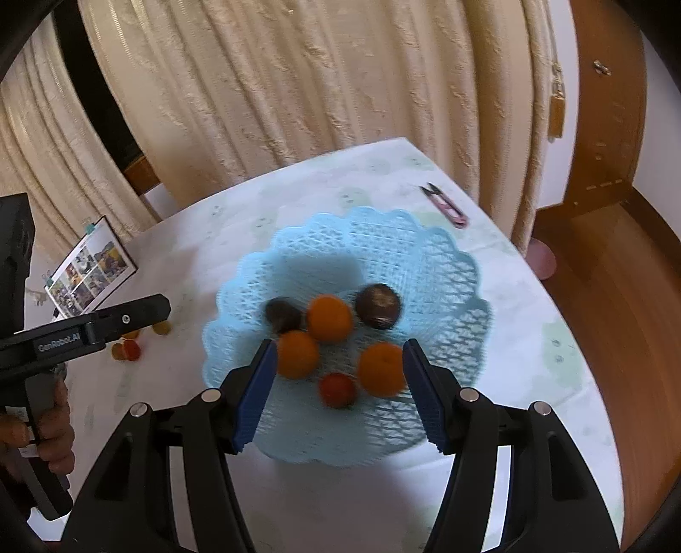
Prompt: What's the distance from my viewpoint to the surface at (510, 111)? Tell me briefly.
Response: Close to 504 millimeters.

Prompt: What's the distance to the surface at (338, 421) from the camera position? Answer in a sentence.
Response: The depth is 158 millimeters.

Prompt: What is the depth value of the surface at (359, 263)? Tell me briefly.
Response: Maybe 250 millimeters.

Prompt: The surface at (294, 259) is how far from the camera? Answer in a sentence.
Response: It's 253 millimeters away.

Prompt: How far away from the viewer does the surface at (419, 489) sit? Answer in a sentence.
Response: It's about 127 millimeters away.

